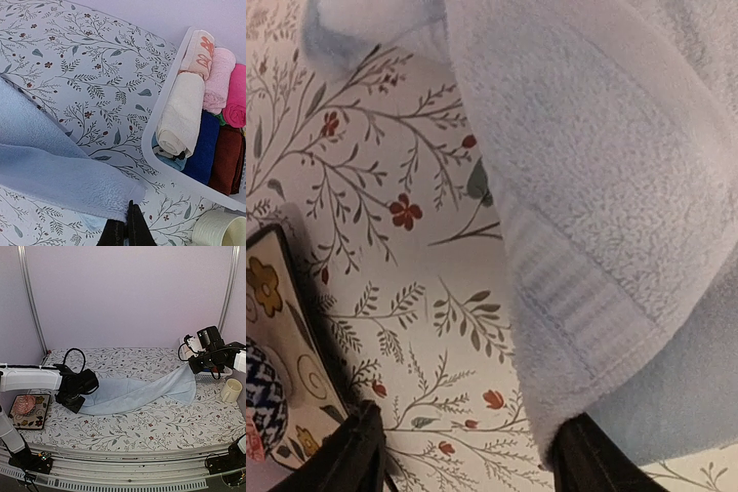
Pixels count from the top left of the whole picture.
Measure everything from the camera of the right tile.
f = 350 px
Input: which one closer to camera, the patterned tray at (256,297) or the light blue towel at (625,184)?
Output: The light blue towel.
Input: what is distance between the light blue towel at (625,184) and the patterned tray at (256,297)
Roughly is fine.
Output: 27 cm.
Input: Which one's nearer, point (495,474) or point (295,206)?
Output: Point (495,474).
Input: Which object, point (360,297) or point (690,174), has more distance to the camera?
Output: Point (360,297).
Input: does point (720,81) exceed 4.2 cm in distance from the camera
Return a boolean.
Output: True
